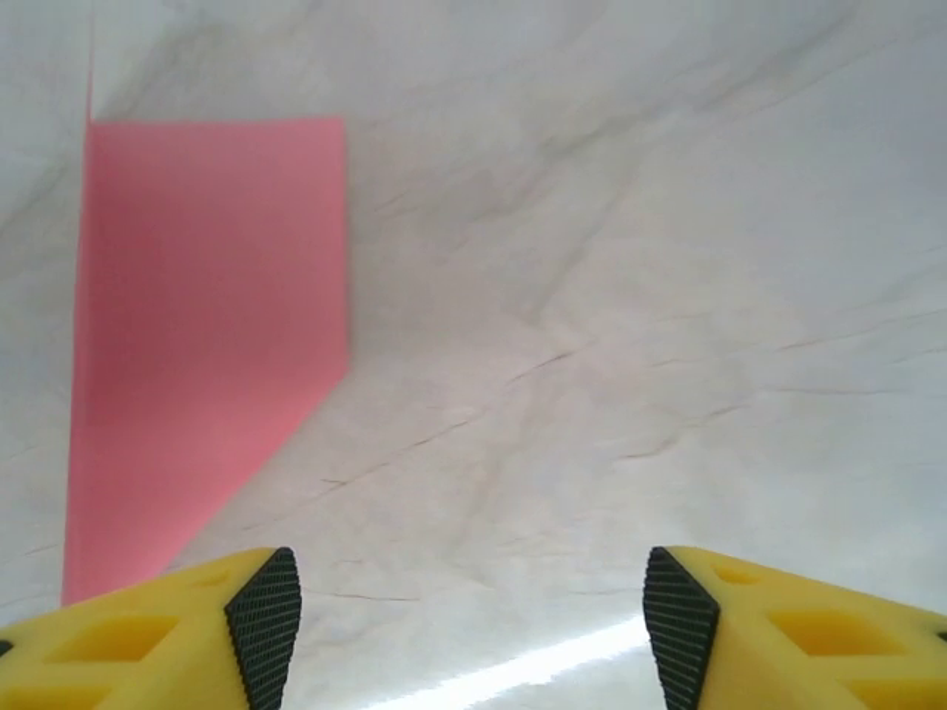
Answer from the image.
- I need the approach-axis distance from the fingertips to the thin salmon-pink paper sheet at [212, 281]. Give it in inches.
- 5.4in
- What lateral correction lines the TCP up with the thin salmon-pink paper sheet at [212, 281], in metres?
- left by 0.094m
